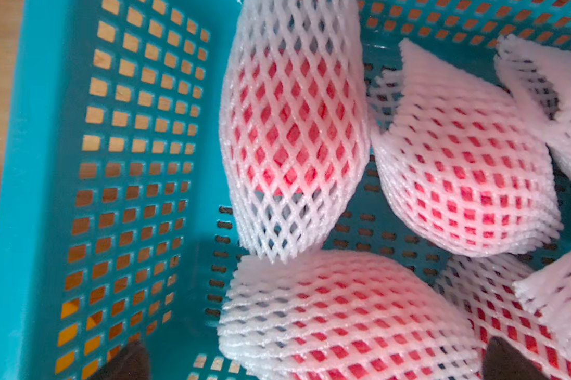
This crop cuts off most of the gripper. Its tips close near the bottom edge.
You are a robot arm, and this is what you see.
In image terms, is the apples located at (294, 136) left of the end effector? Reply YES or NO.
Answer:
YES
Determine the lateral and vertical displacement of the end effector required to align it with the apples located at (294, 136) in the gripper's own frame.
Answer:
left by 0.011 meters, then up by 0.027 meters
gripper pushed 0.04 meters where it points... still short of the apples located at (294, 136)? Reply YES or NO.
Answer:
YES
